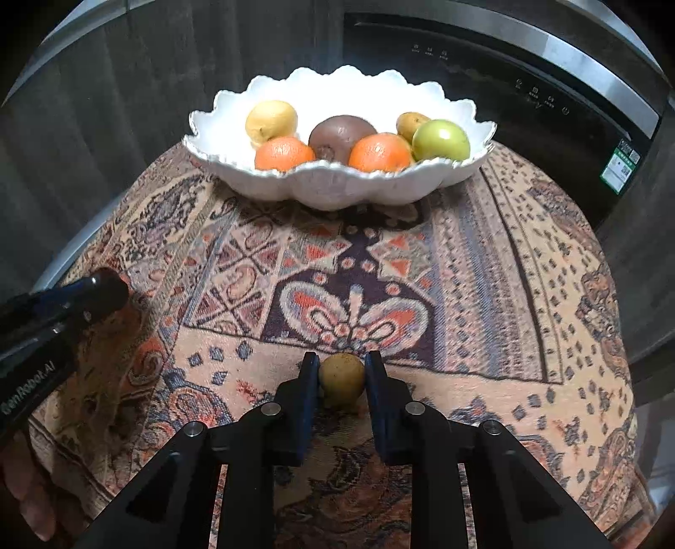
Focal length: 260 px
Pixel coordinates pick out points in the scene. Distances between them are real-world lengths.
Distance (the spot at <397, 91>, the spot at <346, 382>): 13.2 in
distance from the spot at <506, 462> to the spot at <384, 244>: 6.2 in
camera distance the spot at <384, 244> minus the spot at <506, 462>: 5.3 in
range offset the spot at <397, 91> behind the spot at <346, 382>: 5.8 in
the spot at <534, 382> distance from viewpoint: 5.0 in
